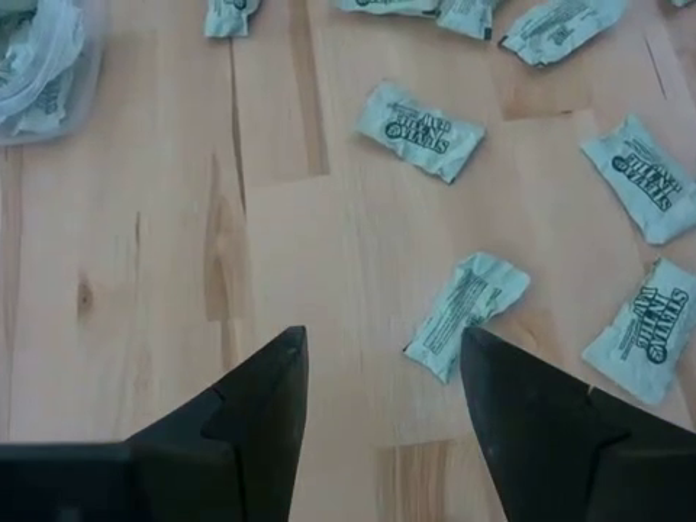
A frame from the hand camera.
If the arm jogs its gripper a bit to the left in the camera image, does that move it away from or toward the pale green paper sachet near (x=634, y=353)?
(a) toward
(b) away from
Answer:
b
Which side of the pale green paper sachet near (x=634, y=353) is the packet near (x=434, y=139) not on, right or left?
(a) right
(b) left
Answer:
a
